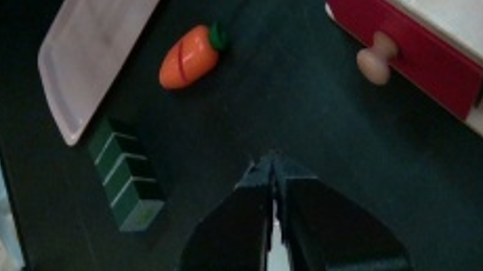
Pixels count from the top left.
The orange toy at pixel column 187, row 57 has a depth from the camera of 34 centimeters.
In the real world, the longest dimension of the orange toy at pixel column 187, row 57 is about 8 centimeters.
